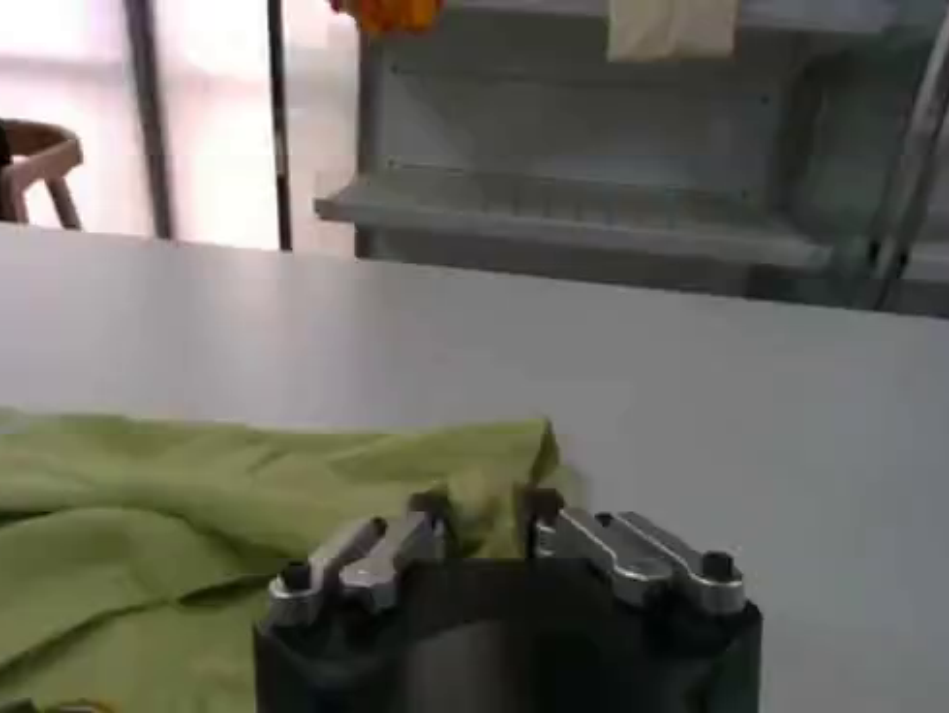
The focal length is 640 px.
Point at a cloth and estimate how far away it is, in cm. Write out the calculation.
Position in the image: (684, 37)
Opposite edges: (609, 31), (734, 31)
Size in pixels = 734 − 609 = 125 px
Physical size ≈ 18.9 cm
Distance = focal length × physical size ÷ size in pixels = 640 × 18.9 ÷ 125 = 96.8 cm
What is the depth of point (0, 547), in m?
0.229
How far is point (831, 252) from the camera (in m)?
1.099
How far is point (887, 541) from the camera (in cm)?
28.8
